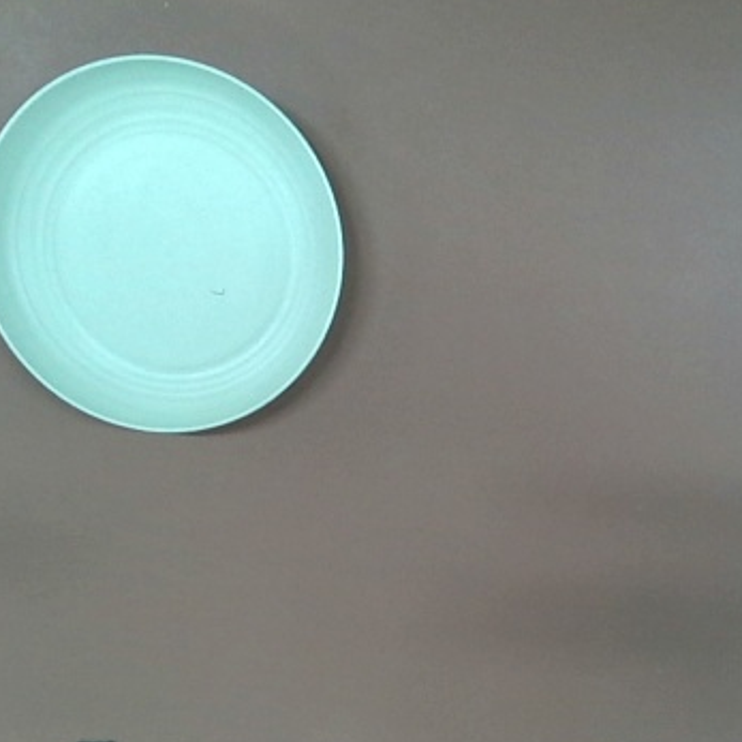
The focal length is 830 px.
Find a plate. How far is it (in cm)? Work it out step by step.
Pixel: (159, 229)
Edges: (158, 56), (158, 430)
Size in pixels = 430 - 56 = 374 px
Physical size: about 22.7 cm
Distance = focal length * physical size / size in pixels = 830 * 22.7 / 374 = 50.4 cm
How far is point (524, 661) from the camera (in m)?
0.597
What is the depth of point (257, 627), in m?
0.588
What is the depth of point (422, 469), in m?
0.566
